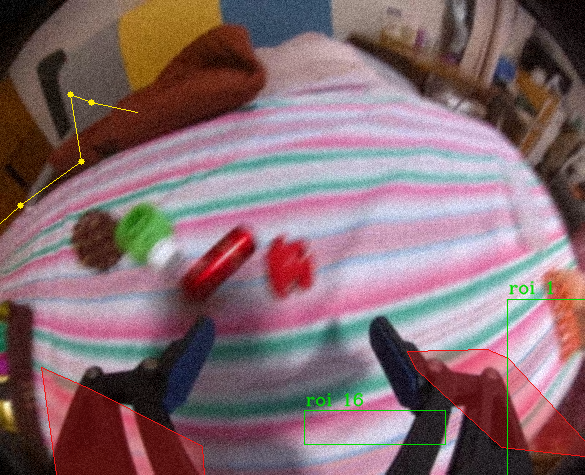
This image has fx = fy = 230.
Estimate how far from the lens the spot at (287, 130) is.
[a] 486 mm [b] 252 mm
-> [b] 252 mm
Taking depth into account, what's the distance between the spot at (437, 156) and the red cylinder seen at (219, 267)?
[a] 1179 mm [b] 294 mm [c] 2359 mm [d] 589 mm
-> [b] 294 mm
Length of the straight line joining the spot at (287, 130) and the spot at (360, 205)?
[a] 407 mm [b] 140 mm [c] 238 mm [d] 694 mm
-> [b] 140 mm
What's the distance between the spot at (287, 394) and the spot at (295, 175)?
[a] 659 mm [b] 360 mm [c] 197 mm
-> [c] 197 mm
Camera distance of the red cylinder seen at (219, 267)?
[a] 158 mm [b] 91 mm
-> [a] 158 mm
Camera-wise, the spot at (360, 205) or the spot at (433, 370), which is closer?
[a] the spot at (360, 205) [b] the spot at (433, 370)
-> [b] the spot at (433, 370)
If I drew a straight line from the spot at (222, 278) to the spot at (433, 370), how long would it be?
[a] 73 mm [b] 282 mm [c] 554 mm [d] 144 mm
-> [d] 144 mm
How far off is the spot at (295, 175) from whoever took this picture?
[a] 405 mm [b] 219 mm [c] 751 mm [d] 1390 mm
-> [b] 219 mm
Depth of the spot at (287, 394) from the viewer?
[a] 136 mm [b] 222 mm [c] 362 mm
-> [a] 136 mm
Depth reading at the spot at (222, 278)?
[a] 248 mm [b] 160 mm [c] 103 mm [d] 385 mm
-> [b] 160 mm
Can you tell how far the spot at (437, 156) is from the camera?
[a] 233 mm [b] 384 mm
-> [a] 233 mm
